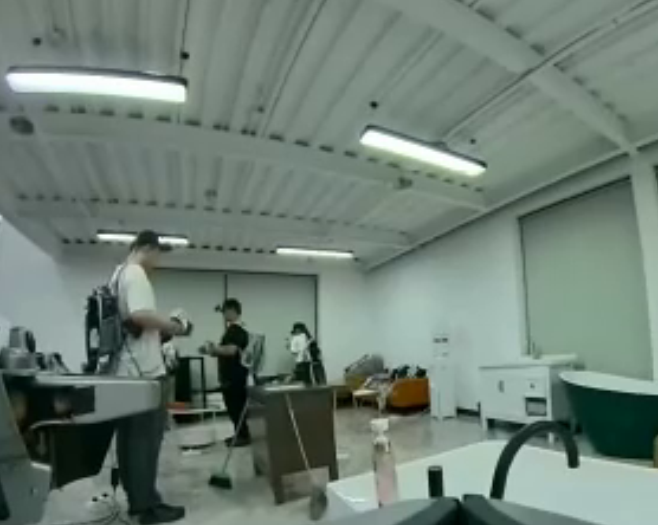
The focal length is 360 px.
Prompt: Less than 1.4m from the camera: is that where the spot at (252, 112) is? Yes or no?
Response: No

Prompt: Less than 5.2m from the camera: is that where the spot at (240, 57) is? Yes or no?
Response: Yes

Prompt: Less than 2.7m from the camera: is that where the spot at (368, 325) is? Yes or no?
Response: No

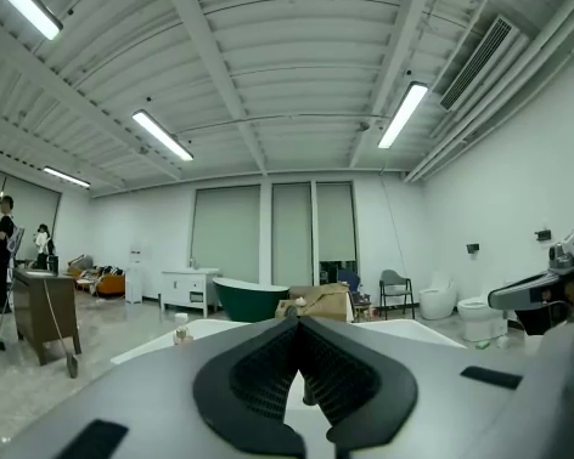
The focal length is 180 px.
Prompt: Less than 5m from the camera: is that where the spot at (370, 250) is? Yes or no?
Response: Yes

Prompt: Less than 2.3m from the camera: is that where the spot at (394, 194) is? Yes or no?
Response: No

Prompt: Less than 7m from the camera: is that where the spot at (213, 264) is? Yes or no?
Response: Yes

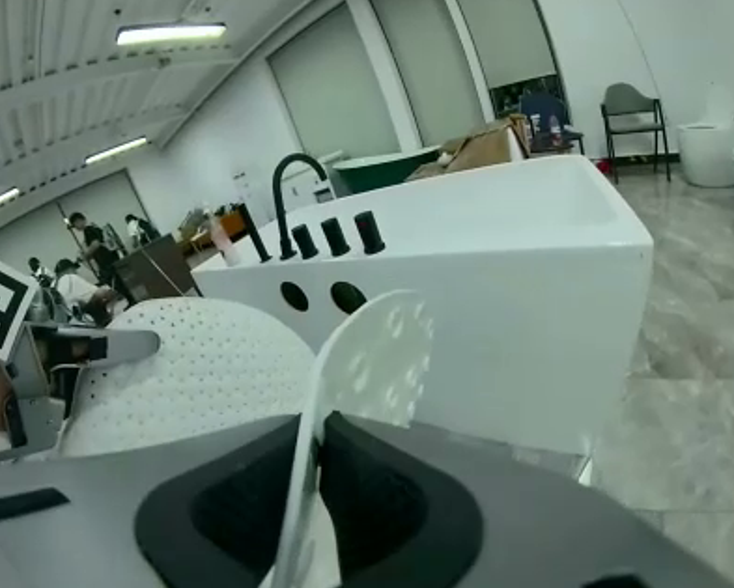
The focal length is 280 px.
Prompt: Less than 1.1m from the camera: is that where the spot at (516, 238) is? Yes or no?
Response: Yes

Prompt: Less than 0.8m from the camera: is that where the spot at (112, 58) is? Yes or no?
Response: No

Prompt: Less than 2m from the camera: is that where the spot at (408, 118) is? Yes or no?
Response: No

